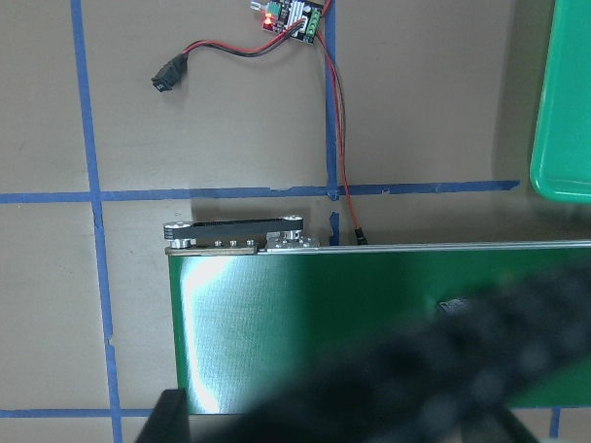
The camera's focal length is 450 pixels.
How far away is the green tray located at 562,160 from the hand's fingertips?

40.3 centimetres

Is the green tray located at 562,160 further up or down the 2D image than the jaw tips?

up

